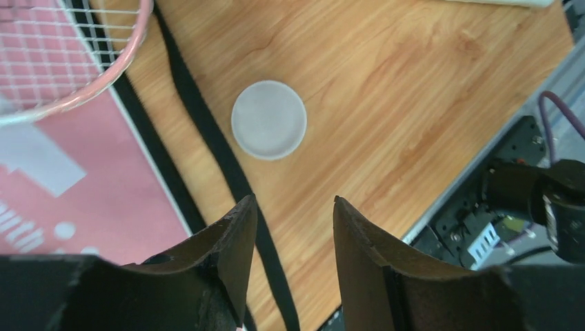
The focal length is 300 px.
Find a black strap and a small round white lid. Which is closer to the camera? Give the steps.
Black strap: at (185, 85), depth ~ 22.2 cm
Small round white lid: at (269, 113), depth ~ 25.7 cm
Depths: 22.2 < 25.7
Answer: black strap
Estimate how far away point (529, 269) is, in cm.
3.4
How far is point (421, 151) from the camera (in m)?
0.327
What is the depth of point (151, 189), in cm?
22.1
